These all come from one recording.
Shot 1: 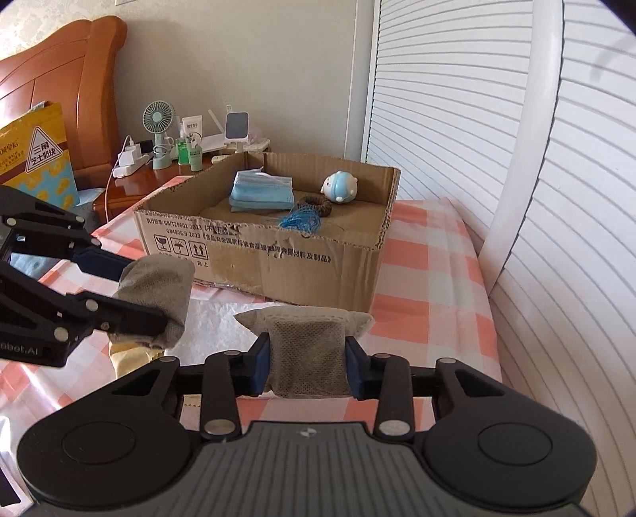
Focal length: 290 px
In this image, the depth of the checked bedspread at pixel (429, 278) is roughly 311 mm.
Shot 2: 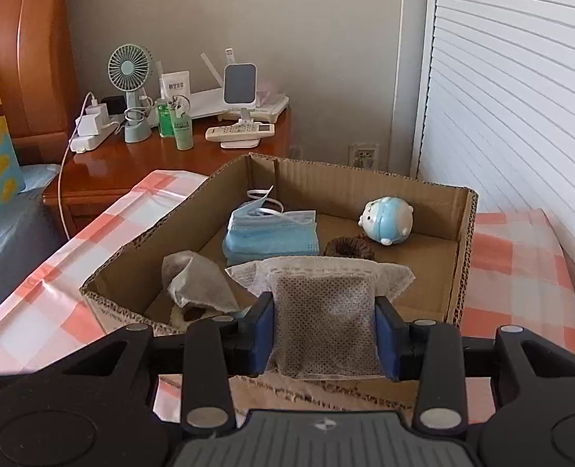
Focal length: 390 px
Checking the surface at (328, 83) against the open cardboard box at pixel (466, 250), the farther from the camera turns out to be the surface at (328, 83).
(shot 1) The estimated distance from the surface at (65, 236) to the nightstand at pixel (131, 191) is 630 mm.
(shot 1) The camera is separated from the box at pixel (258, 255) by 248 mm.
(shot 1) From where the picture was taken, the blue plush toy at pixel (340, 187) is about 398 mm away.
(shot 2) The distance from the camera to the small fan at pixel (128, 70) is 737 mm.
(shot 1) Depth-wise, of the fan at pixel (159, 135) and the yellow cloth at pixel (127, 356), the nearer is the yellow cloth.
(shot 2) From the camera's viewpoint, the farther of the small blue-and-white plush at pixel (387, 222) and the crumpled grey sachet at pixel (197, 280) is the small blue-and-white plush.
